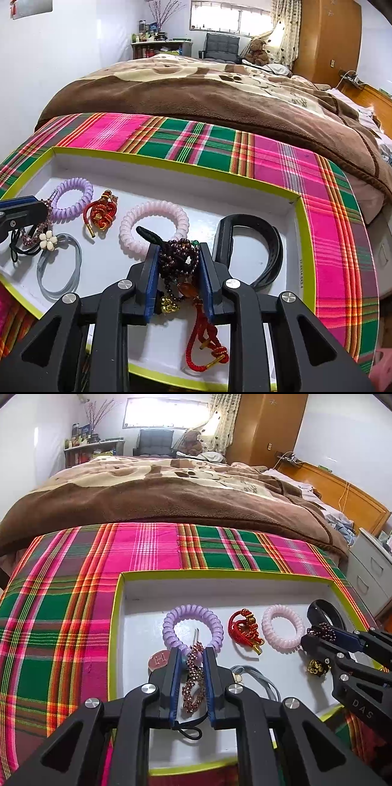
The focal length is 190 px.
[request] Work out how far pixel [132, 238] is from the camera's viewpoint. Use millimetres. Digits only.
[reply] 135
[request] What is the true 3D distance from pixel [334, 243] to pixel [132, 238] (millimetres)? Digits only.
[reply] 200
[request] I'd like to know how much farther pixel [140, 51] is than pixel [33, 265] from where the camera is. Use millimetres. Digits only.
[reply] 1825
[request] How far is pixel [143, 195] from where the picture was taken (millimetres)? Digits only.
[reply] 172
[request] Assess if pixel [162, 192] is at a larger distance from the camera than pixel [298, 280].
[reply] Yes
